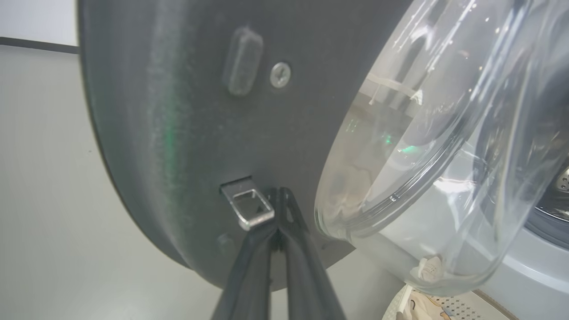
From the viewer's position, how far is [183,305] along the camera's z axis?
1.356 feet

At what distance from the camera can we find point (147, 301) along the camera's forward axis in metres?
0.406

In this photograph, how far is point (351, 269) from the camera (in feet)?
1.777

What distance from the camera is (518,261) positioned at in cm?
38.2

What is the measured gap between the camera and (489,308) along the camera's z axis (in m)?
0.419

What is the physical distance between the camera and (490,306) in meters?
0.417

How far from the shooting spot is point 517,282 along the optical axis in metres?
0.392

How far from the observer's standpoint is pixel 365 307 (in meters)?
0.478
